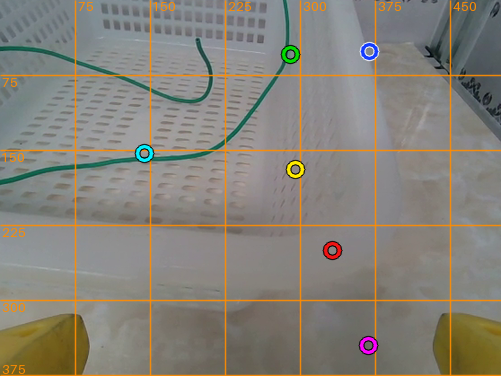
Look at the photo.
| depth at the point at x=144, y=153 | 25.2cm. |
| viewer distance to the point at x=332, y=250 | 8.2cm. |
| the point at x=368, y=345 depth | 16.9cm. |
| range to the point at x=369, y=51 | 40.4cm. |
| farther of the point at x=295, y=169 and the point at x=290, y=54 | The point at x=290, y=54. |
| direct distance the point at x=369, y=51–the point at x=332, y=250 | 38.3cm. |
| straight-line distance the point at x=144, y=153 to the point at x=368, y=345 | 18.7cm. |
